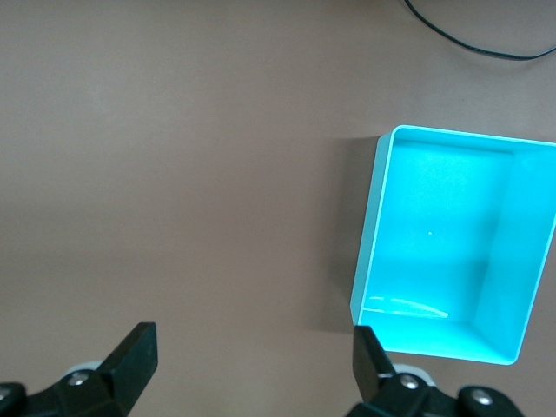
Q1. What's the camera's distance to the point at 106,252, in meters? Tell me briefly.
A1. Close to 0.577 meters.

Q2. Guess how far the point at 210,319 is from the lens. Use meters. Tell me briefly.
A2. That's 0.596 meters.

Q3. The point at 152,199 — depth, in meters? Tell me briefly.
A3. The depth is 0.558 meters.

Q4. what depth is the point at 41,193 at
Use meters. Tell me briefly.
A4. 0.560 meters or so.

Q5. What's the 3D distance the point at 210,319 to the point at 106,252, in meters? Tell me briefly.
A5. Looks like 0.215 meters.

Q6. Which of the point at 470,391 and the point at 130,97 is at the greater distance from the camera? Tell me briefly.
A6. Probably the point at 130,97.

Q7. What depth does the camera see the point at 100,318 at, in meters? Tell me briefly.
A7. About 0.600 meters from the camera.

